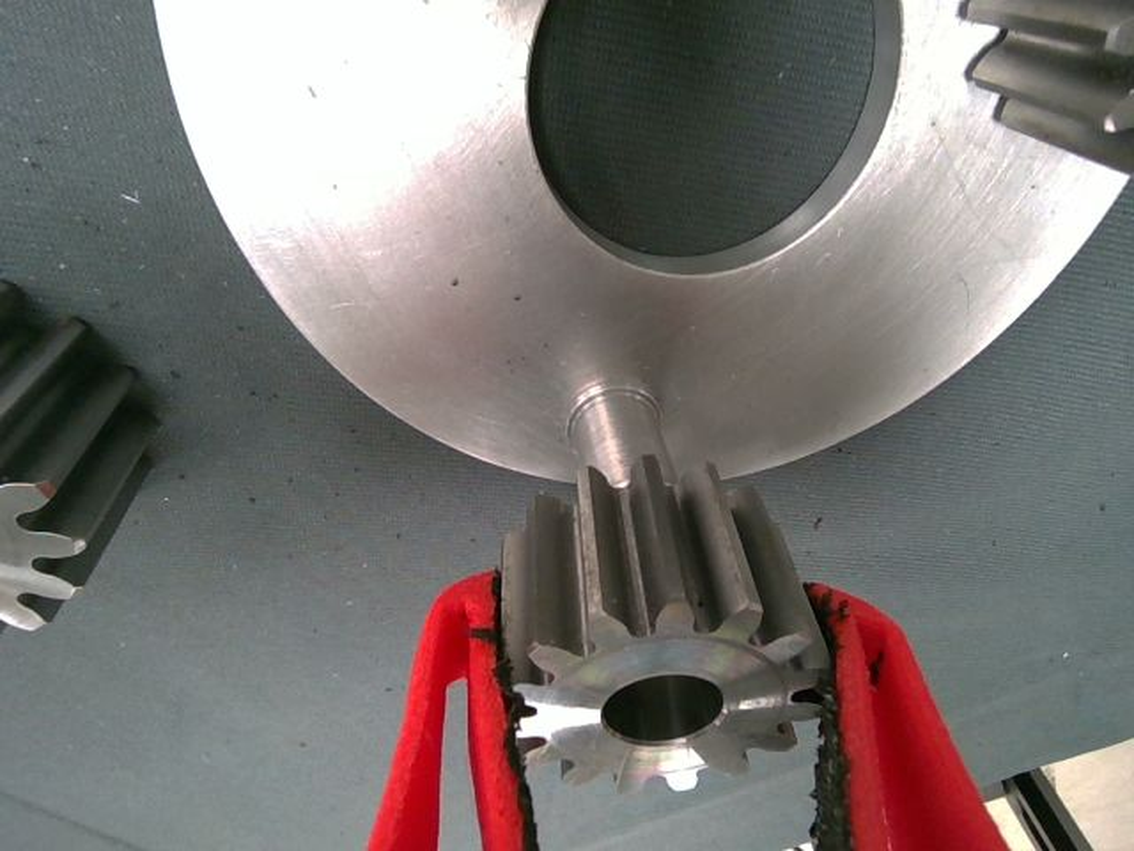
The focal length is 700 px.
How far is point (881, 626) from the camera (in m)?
0.084
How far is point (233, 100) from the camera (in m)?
0.087
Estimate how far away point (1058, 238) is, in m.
0.113
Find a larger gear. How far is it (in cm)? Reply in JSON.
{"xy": [667, 651], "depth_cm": 7.8}
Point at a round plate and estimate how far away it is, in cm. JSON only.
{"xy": [360, 133], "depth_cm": 9.1}
